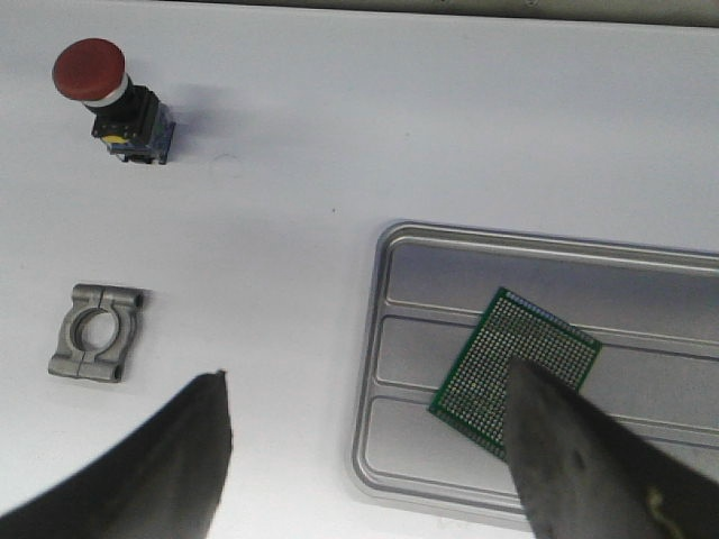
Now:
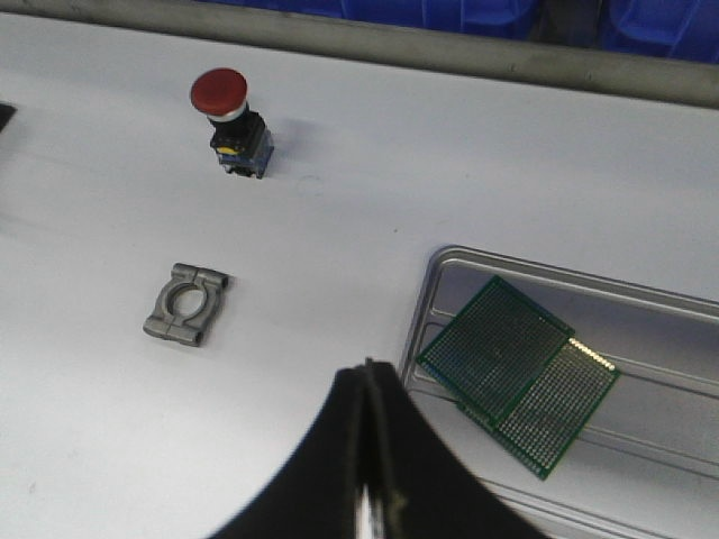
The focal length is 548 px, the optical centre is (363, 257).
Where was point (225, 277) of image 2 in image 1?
[138, 294]
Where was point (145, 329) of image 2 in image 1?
[51, 371]
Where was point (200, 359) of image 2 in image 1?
[125, 397]
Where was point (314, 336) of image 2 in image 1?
[255, 350]
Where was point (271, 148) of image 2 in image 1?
[171, 125]
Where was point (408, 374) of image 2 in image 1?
[369, 380]
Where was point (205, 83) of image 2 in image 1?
[69, 62]
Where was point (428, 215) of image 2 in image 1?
[369, 187]
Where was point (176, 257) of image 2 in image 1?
[76, 275]
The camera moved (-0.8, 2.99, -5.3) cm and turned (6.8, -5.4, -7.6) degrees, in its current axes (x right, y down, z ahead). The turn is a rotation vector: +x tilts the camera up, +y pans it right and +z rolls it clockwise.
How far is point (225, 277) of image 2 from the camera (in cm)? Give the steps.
Match in image 1: (138, 294)
Lens distortion: small
Without the rotation = (138, 294) rotated by (-6.8, 5.4, 7.6) degrees = (187, 331)
Shift in y = 331 - 277 = 54 px
Pixels from centre = 331 - 257 = 74 px
Depth = (focal length × move down - pixels from centre × move ahead) / shift = (548 × 2.99 - 74 × (-5.3)) / 54 = (1638.52 - (-392.2)) / 54 = 2030.72 / 54 = 37.6 cm
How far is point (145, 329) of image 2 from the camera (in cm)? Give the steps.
Match in image 1: (51, 371)
Lens distortion: small
Without the rotation = (51, 371) rotated by (-6.8, 5.4, 7.6) degrees = (93, 395)
Shift in y = 395 - 329 = 66 px
Pixels from centre = 395 - 257 = 138 px
Depth = (focal length × move down - pixels from centre × move ahead) / shift = (548 × 2.99 - 138 × (-5.3)) / 66 = (1638.52 - (-731.4)) / 66 = 2369.92 / 66 = 35.9 cm
